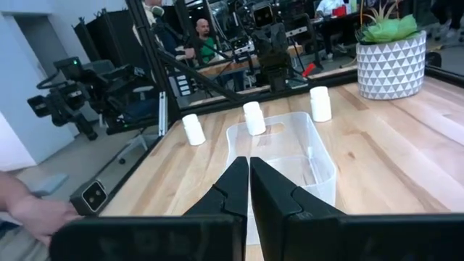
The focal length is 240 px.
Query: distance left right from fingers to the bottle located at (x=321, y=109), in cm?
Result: 18.6 cm right
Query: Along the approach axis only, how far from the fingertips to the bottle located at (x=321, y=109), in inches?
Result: about 15.7 in
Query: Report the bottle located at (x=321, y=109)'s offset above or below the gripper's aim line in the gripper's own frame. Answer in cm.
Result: 8.1 cm down
